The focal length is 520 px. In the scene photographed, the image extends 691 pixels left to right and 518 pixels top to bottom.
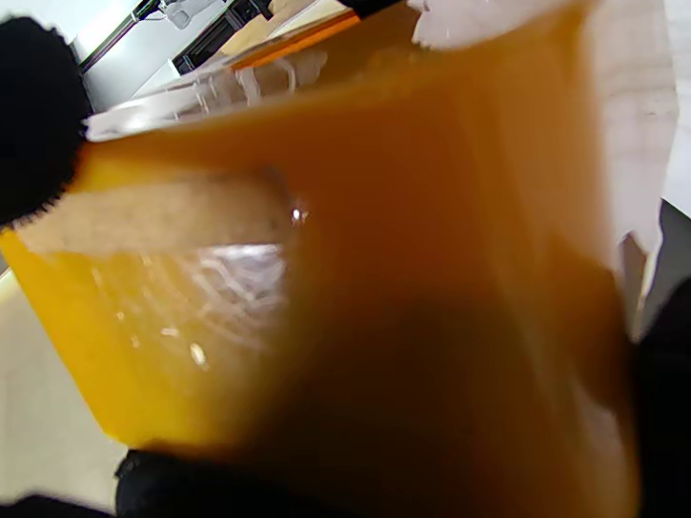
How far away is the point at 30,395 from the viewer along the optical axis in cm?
86.8

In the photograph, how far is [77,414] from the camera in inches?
31.52

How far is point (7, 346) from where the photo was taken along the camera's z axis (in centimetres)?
95.4

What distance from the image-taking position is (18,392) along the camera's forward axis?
2.916 feet
